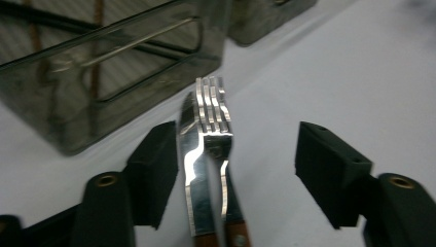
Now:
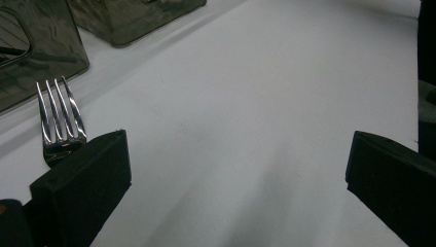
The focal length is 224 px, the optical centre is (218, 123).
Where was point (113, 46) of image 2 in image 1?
[239, 45]
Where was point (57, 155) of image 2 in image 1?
[212, 145]
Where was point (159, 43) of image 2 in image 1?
[278, 45]
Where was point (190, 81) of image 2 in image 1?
[311, 88]
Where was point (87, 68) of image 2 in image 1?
[220, 65]
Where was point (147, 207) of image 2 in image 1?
[290, 203]
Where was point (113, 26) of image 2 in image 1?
[246, 27]
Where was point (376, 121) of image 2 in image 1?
out of view
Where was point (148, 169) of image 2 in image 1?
[286, 169]
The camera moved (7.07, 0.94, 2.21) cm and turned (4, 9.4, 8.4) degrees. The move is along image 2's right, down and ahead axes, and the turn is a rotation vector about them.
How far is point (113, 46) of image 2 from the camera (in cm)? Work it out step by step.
Same point in image 1: (239, 45)
Lens distortion: small
Without the rotation = (239, 45) rotated by (-4, -9.4, -8.4) degrees = (192, 62)
Disparity in x = 192 - 113 = 79 px
Pixels from centre = 192 - 218 = -26 px
Depth = (focal length × move right - pixels from centre × move ahead) / disparity = (224 × 7.07 - (-26) × 2.21) / 79 = (1583.68 - (-57.46)) / 79 = 1641.14 / 79 = 20.8 cm
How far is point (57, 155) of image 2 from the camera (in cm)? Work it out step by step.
Same point in image 1: (212, 145)
Lens distortion: small
Without the rotation = (212, 145) rotated by (-4, -9.4, -8.4) degrees = (179, 165)
Disparity in x = 179 - 57 = 122 px
Pixels from centre = 179 - 218 = -39 px
Depth = (focal length × move right - pixels from centre × move ahead) / disparity = (224 × 7.07 - (-39) × 2.21) / 122 = (1583.68 - (-86.19)) / 122 = 1669.87 / 122 = 13.7 cm
